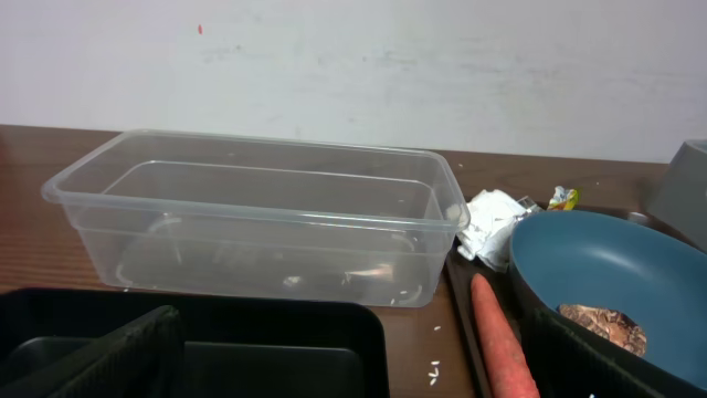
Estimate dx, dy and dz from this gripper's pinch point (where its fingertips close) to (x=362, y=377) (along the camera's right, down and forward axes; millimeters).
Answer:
(6, 92, 158)

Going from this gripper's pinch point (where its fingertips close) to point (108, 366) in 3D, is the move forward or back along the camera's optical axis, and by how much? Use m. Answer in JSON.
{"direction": "back", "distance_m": 0.029}

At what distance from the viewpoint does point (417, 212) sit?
37.9cm

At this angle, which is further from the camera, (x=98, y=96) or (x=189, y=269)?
(x=98, y=96)

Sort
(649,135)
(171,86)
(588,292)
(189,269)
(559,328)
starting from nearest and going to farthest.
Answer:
1. (559,328)
2. (189,269)
3. (588,292)
4. (171,86)
5. (649,135)

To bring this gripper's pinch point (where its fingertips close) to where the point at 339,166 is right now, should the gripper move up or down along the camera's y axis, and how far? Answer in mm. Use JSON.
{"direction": "up", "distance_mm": 68}

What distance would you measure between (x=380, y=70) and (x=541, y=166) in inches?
12.26

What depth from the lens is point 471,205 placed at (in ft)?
1.356

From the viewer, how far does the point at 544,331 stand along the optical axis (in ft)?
0.288

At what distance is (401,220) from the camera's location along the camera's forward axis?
10.06 inches

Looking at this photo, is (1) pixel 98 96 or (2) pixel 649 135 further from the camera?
(2) pixel 649 135

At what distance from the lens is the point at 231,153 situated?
36.8 centimetres

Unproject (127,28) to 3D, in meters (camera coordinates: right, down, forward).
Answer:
(-0.331, -0.248, 0.514)

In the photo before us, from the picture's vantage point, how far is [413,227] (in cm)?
25.6

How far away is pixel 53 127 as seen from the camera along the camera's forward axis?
583 millimetres

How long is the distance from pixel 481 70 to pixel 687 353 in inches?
16.92

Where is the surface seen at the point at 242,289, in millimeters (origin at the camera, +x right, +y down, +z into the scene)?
(-96, 76, 303)

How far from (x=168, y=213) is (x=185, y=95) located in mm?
382

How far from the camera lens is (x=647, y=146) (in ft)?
2.081

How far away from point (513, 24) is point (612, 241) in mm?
342

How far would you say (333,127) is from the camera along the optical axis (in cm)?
59.9

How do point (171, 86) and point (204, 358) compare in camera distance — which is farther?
point (171, 86)

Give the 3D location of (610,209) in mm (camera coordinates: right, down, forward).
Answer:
(334, 13, 468)

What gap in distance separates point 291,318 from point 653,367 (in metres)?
0.225

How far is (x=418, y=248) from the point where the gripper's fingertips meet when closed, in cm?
18.0

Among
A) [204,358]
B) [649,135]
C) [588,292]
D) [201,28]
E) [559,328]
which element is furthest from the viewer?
[649,135]

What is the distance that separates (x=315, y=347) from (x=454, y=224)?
0.454ft
